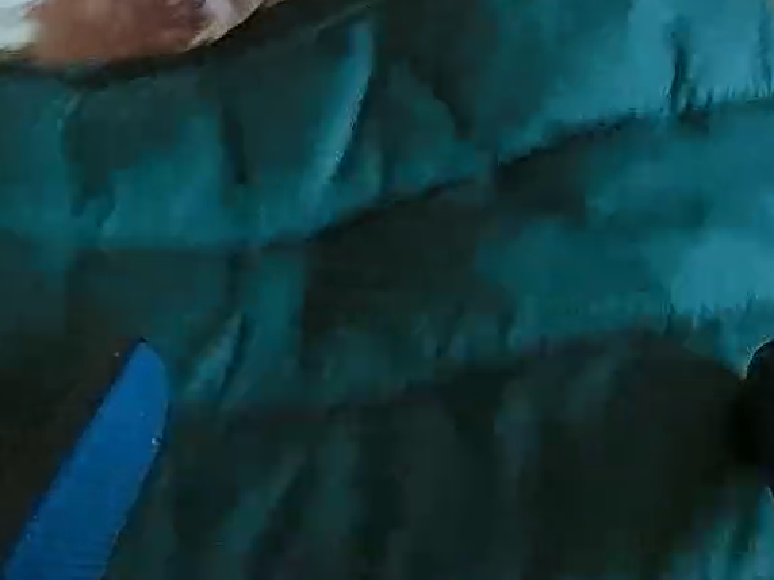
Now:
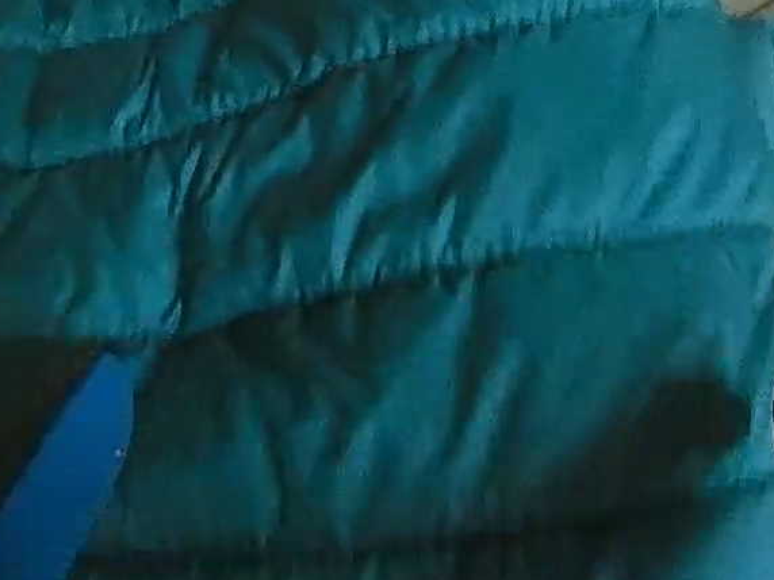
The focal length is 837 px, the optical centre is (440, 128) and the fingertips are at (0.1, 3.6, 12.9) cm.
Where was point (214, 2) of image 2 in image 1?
[307, 222]
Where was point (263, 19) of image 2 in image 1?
[364, 256]
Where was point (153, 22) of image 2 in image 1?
[222, 230]
